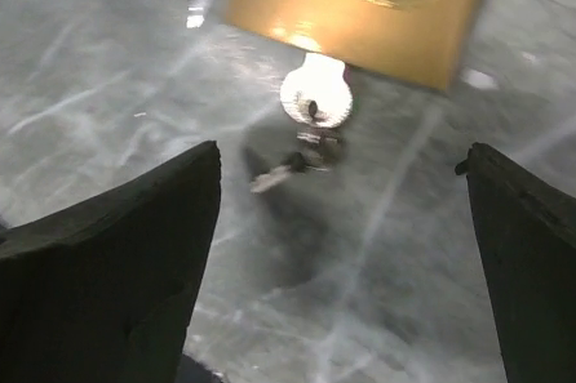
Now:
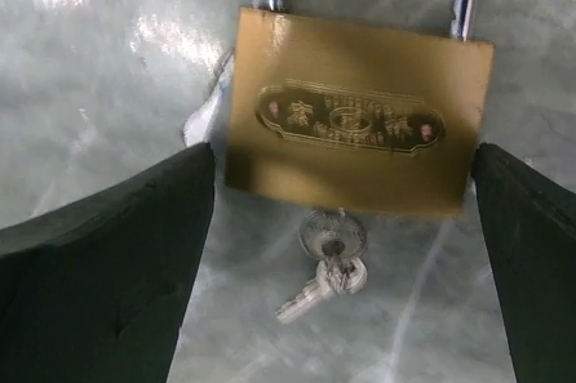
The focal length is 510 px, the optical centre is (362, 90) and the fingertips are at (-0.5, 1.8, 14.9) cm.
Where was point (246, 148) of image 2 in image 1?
out of view
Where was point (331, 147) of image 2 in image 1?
out of view
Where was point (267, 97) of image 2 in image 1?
out of view
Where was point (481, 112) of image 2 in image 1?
out of view
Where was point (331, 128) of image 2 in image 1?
out of view
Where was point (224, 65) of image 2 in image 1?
out of view
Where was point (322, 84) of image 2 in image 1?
out of view
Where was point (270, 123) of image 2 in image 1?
out of view
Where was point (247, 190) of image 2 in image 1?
[238, 25]
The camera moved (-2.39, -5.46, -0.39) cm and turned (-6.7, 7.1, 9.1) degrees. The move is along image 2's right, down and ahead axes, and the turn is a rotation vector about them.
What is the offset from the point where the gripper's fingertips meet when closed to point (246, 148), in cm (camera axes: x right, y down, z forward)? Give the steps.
Match in image 1: out of view, so can't triangulate
Depth ≈ 13.6 cm
Right of the camera = (x - centre x) * depth / focal length = (246 - 362) * 13.6 / 510 = -3.1 cm
Down from the camera = (y - centre y) * depth / focal length = (148 - 90) * 13.6 / 510 = 1.5 cm
From the fingertips = (right, down, depth) - fingertips = (-3.1, 1.5, 13.6) - (-0.5, 1.8, 14.9) = (-2.6, -0.3, -1.3) cm
If I closed now, would that point be between the fingertips? maybe
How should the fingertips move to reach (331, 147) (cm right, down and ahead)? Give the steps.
Match in image 1: out of view, so can't triangulate
Depth ≈ 13.4 cm
Right of the camera = (x - centre x) * depth / focal length = (331 - 362) * 13.4 / 510 = -0.8 cm
Down from the camera = (y - centre y) * depth / focal length = (147 - 90) * 13.4 / 510 = 1.5 cm
From the fingertips = (right, down, depth) - fingertips = (-0.8, 1.5, 13.4) - (-0.5, 1.8, 14.9) = (-0.3, -0.3, -1.5) cm
If I closed now, would that point be between the fingertips? maybe
